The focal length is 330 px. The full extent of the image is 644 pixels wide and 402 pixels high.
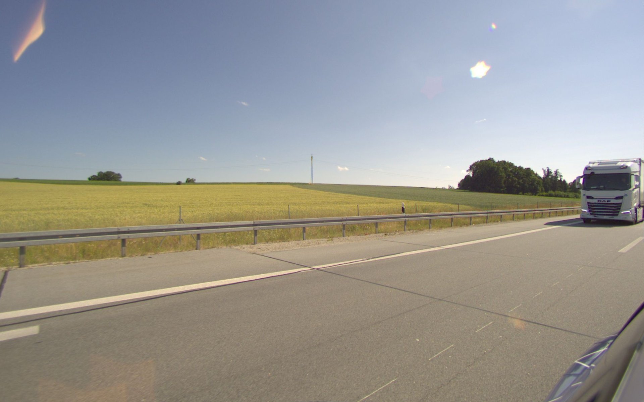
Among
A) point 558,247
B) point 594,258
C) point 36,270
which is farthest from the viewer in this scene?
point 558,247

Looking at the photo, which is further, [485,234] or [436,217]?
[436,217]

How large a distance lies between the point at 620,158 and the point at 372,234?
19048 millimetres

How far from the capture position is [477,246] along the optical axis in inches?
400

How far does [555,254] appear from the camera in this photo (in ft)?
28.8

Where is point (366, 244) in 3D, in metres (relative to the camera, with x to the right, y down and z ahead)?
(1.57, 1.45, 10.61)

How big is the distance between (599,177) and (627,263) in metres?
17.7

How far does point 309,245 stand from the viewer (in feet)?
34.5

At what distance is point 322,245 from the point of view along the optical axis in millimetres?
10398

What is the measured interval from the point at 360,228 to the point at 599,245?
9.02 meters

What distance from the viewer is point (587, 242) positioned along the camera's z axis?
36.7ft

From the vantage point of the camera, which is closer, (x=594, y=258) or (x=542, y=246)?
(x=594, y=258)

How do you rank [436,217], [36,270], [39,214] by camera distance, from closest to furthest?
[36,270] → [436,217] → [39,214]

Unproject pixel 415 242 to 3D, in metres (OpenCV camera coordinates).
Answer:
(3.28, 1.46, 11.12)

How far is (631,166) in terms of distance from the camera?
63.0ft

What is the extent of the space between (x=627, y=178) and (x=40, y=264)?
1106 inches

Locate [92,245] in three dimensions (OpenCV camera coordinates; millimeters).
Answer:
(-6884, 1433, 10178)

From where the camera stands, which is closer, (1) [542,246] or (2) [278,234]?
(1) [542,246]

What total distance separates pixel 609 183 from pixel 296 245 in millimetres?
22686

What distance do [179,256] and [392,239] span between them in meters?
7.16

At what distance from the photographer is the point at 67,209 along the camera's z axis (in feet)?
86.4

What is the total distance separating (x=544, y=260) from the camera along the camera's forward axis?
7954 millimetres

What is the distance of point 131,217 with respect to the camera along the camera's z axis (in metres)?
22.6
